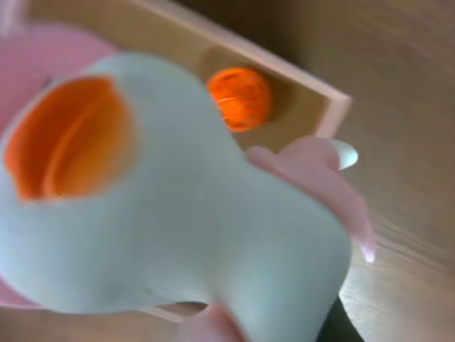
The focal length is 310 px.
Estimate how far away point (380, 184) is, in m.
0.308
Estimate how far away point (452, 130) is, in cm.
29.7
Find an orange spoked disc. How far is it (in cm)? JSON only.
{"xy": [238, 85], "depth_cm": 25.5}
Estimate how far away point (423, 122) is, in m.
0.293
